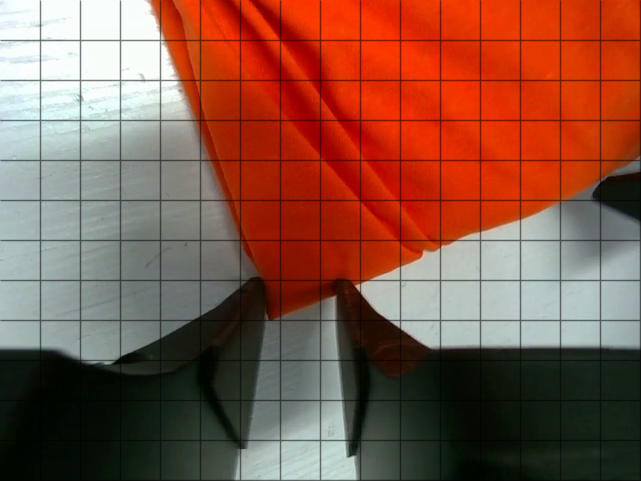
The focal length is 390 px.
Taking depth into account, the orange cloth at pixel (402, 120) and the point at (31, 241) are 12 cm apart.
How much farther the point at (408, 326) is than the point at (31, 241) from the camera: 6 cm.
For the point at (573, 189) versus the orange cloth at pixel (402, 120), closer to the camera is the orange cloth at pixel (402, 120).
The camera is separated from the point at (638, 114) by 16 cm.
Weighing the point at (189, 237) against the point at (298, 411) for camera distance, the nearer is the point at (189, 237).
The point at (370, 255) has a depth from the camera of 14 cm.
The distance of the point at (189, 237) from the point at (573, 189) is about 16 cm.
